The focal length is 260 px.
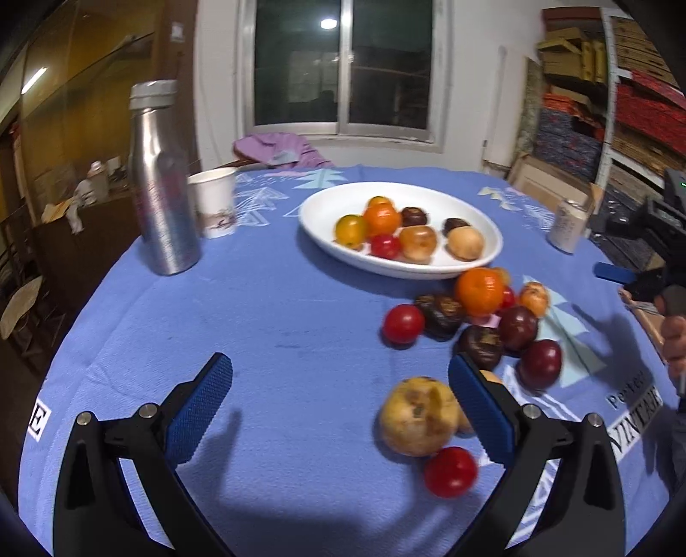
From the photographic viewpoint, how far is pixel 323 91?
1.19m

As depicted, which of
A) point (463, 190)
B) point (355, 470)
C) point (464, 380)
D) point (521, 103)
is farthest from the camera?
point (521, 103)

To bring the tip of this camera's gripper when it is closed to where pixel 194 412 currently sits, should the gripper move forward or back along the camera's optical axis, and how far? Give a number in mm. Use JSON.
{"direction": "back", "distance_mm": 58}

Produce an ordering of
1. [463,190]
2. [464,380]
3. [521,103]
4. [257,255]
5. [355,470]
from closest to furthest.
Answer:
[464,380] < [355,470] < [257,255] < [463,190] < [521,103]

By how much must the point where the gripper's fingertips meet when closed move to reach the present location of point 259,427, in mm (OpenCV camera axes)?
(-49, 54, 8)

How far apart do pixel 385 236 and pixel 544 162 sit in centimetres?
150.1

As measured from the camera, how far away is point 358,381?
0.17m

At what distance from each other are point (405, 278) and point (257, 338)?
140mm

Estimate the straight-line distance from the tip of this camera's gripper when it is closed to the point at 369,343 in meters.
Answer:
0.07

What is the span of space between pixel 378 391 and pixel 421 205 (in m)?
0.32

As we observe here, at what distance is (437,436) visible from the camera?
0.11 meters

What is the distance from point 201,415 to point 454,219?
33.9 centimetres

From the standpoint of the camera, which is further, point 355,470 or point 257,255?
point 257,255

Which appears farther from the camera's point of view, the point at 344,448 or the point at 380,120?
the point at 380,120

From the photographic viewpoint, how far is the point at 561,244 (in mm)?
340

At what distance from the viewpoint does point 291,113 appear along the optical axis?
4.147 ft

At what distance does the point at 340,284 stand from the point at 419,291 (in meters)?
0.08

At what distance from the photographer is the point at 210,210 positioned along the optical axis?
300mm

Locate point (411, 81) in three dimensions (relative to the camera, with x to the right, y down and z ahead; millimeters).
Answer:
(423, -1167, 1163)

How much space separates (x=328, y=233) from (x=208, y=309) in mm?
168

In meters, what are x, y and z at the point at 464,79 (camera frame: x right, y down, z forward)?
(0.708, -1.151, 1.032)

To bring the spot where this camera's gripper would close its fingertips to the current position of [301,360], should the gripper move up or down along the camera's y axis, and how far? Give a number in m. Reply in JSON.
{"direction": "down", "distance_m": 0.021}

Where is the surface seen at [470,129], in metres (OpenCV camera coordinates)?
(0.781, -0.907, 1.226)

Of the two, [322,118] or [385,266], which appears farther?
[322,118]

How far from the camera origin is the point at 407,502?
10.3 cm

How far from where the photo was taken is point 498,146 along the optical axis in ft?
4.13

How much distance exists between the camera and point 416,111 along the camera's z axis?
1277 millimetres
